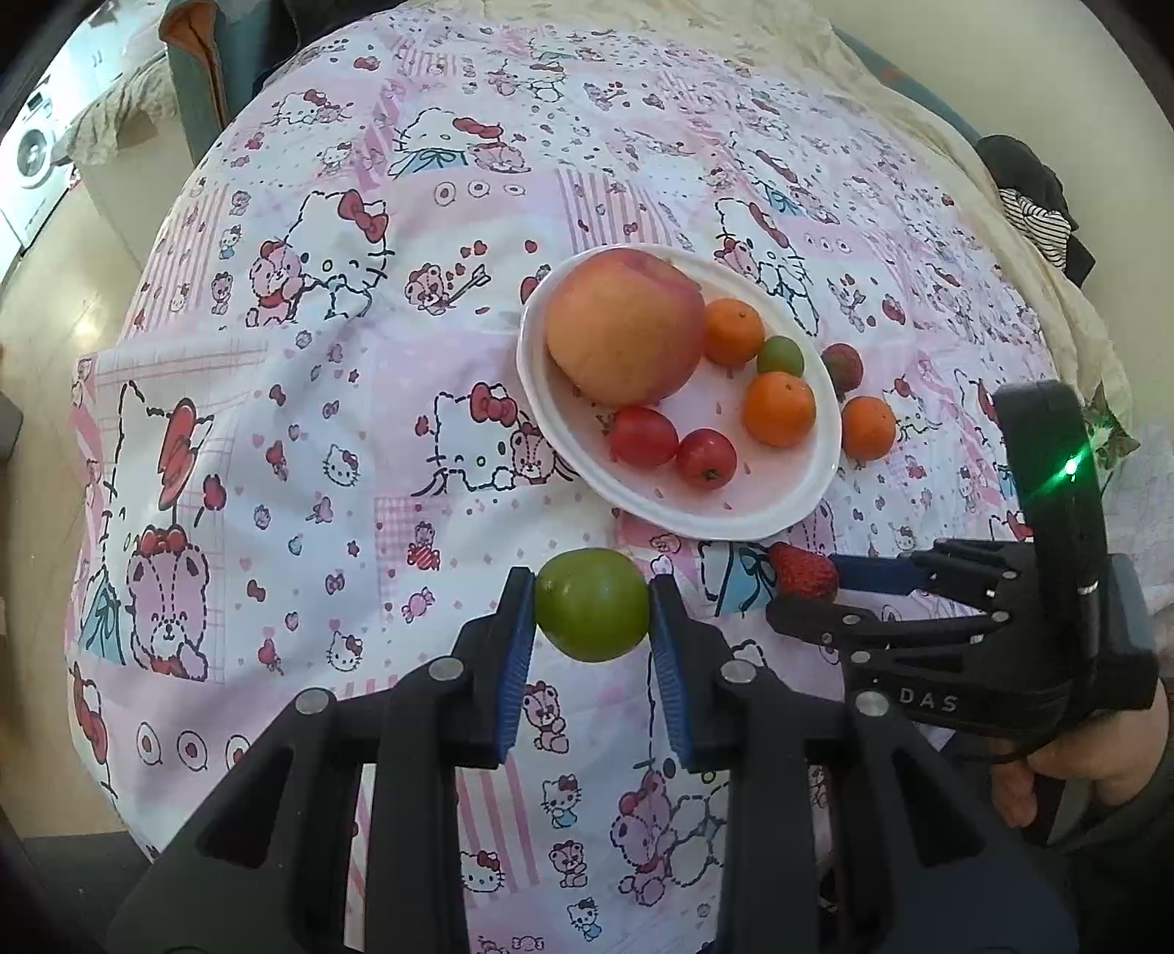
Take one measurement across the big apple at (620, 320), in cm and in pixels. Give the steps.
Physical span ≈ 7.7 cm
Endpoints: (571, 271), (684, 384)
Span in pixels = √((684 − 571)² + (384 − 271)²) = 160 px
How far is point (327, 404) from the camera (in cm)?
18.3
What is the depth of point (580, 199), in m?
0.275
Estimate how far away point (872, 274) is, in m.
0.338
